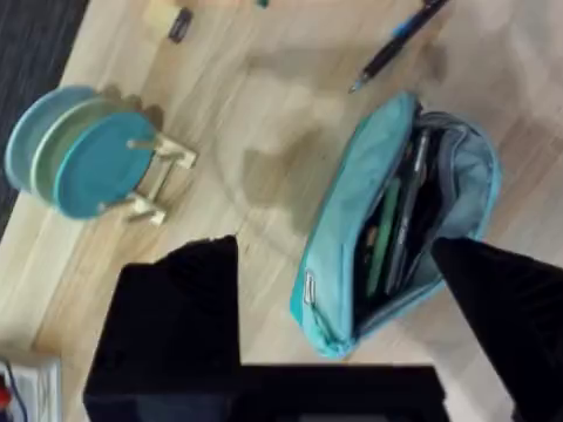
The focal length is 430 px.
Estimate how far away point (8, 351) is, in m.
0.513
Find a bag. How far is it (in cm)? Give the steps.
Pixel: (340, 312)
Edge pixels: (332, 356), (452, 116)
Size in the image = √((452 − 332)² + (356 − 116)²) = 268 px
Actual size ≈ 20.8 cm
Depth = focal length × actual size / size in the image = 430 × 20.8 / 268 = 33.4 cm
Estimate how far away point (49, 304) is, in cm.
50.5
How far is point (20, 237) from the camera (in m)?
0.497
